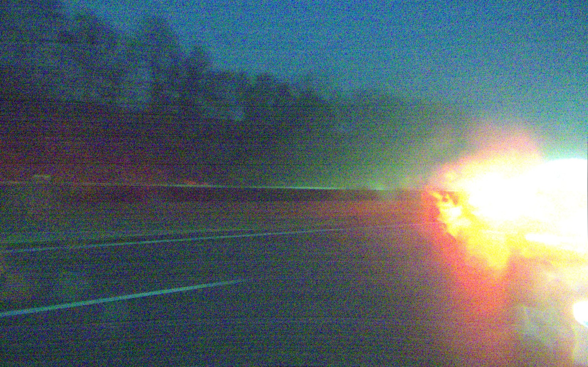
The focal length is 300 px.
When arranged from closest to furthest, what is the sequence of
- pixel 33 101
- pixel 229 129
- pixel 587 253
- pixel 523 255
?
1. pixel 523 255
2. pixel 587 253
3. pixel 33 101
4. pixel 229 129

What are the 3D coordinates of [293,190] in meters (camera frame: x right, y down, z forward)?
(-0.10, 0.20, 11.52)

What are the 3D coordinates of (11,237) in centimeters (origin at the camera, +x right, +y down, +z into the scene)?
(-689, 121, 729)

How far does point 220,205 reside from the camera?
996 cm

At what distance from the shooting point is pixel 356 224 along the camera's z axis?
11066 mm

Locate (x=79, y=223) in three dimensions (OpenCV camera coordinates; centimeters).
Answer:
(-581, 97, 810)

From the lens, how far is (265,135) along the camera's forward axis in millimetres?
56296

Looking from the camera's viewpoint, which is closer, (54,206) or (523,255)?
(523,255)

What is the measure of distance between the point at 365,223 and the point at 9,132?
35333 mm

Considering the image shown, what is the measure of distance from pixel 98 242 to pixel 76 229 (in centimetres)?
138

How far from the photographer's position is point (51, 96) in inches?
1616

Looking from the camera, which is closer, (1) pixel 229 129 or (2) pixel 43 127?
(2) pixel 43 127

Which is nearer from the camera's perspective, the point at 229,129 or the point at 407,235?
the point at 407,235

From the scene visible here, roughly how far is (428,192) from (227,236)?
11330mm

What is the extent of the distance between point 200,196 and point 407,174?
50.7 metres

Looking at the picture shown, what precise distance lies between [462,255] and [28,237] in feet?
33.6

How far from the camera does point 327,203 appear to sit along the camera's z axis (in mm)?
12097

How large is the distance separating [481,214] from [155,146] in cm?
3534

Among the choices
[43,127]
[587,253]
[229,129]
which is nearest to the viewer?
[587,253]

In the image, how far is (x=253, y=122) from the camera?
4413 cm

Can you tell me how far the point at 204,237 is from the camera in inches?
328

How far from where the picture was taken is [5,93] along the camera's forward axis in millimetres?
38904

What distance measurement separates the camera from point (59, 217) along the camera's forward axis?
7.93m
